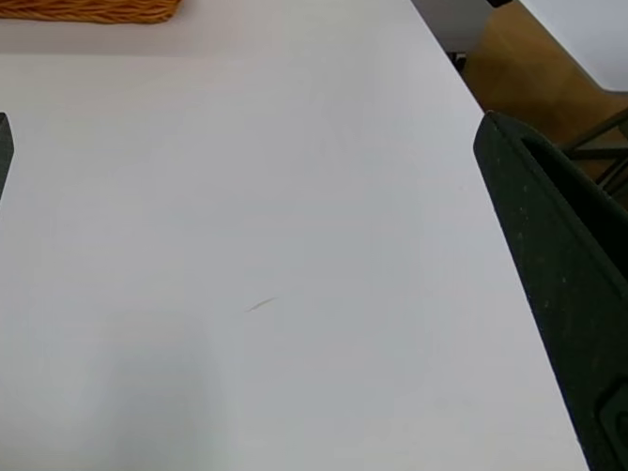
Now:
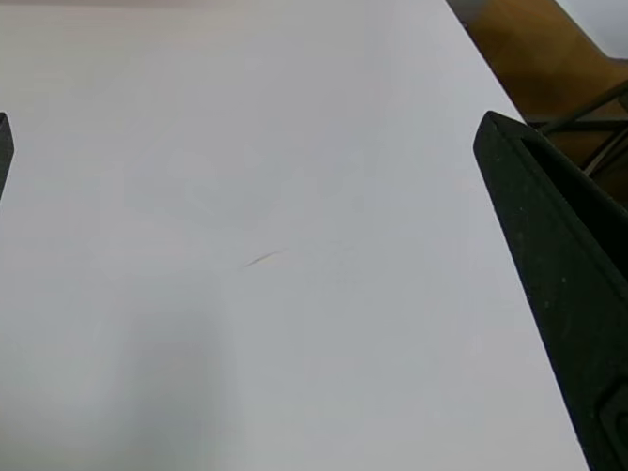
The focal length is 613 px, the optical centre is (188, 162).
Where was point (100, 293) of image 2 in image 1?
[106, 339]
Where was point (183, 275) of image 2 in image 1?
[185, 320]
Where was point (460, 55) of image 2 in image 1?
[453, 98]
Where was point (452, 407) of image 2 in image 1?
[448, 450]
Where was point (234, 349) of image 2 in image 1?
[235, 394]
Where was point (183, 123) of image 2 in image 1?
[185, 169]
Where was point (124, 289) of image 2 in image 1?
[128, 335]
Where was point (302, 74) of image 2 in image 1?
[300, 119]
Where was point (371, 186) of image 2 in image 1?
[367, 229]
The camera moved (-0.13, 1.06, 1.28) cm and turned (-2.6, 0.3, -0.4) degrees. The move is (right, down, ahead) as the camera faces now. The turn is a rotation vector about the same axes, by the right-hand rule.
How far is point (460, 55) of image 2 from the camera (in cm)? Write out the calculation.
Match in image 1: (453, 98)
Lens distortion: small
Without the rotation = (453, 98) rotated by (2.6, -0.3, 0.4) degrees = (451, 72)
Disparity in y = 72 − 55 = 17 px
Pixels from centre = 72 − 162 = -90 px
Depth = (focal length × move down − pixels from centre × move ahead) / disparity = (613 × 1.06 − (-90) × 1.28) / 17 = (649.78 − (-115.2)) / 17 = 764.98 / 17 = 45.0 cm
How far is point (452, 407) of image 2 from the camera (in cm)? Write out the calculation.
Match in image 1: (448, 450)
Lens distortion: small
Without the rotation = (448, 450) rotated by (2.6, -0.3, 0.4) degrees = (437, 418)
Disparity in x = 437 − 452 = -15 px
Pixels from centre = 437 − 188 = 249 px
Depth = (focal length × move right − pixels from centre × move ahead) / disparity = (613 × (-0.13) − 249 × 1.28) / (-15) = (-79.69 − 318.72) / (-15) = -398.41 / (-15) = 26.6 cm
